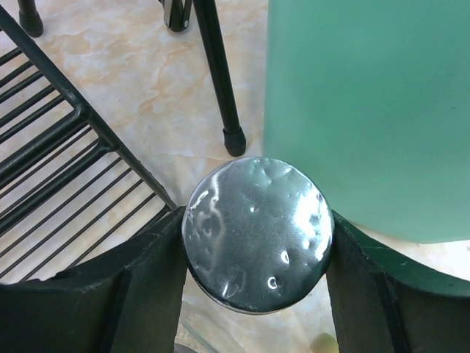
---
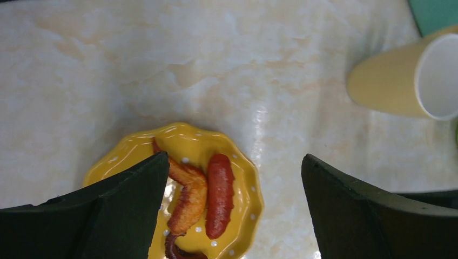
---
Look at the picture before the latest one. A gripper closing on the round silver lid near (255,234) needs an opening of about 54 millimetres.
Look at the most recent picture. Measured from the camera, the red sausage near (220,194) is 245 millimetres away.
